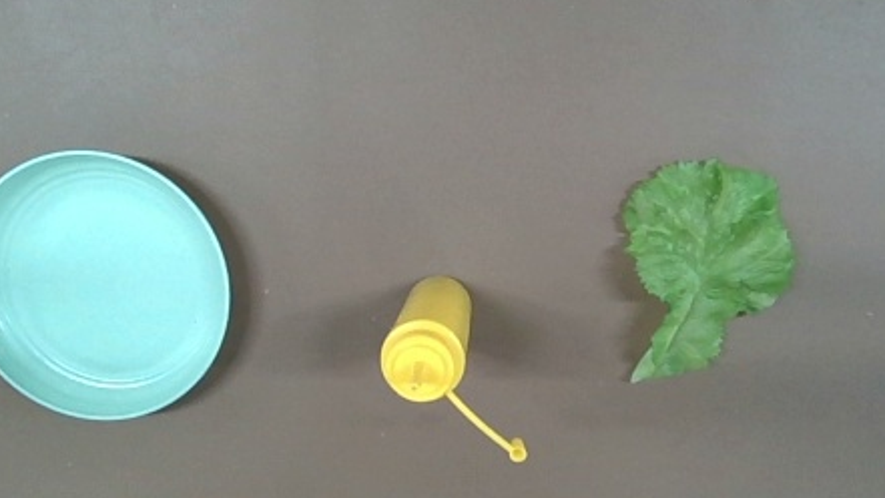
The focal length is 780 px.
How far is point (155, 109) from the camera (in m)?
0.557
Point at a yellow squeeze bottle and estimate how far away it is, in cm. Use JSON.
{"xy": [424, 352], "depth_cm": 42.4}
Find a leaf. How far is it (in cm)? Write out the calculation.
Pixel: (713, 254)
Edge pixels: (704, 162), (714, 356)
Size in the image = √((714 - 704)² + (356 - 162)²) = 194 px
Actual size ≈ 14.1 cm
Depth = focal length × actual size / size in the image = 780 × 14.1 / 194 = 56.7 cm
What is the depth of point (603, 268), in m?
0.566
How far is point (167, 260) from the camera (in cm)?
56.8
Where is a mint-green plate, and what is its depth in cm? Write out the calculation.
Pixel: (93, 278)
Edge pixels: (94, 151), (94, 418)
Size in the image = 418 - 151 = 267 px
Actual size ≈ 19.8 cm
Depth = focal length × actual size / size in the image = 780 × 19.8 / 267 = 57.8 cm
